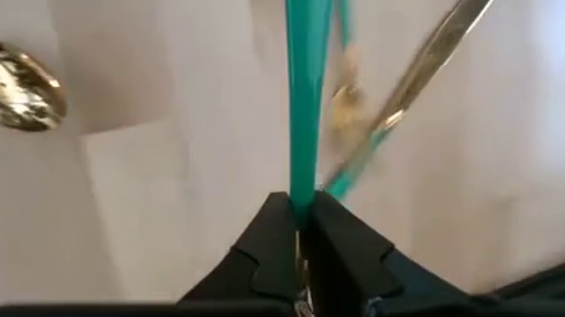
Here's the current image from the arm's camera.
If the arm swaps the places of the knife at pixel (435, 38) and the spoon at pixel (7, 86), which way does the spoon at pixel (7, 86) travel in the image, right or left?
right

In pixel coordinates, is x of the knife at pixel (435, 38) minus x of the spoon at pixel (7, 86) negative or positive?
positive

To stretch a string straight from the camera to one object, which needs the shorter string, the spoon at pixel (7, 86) or the knife at pixel (435, 38)?
the spoon

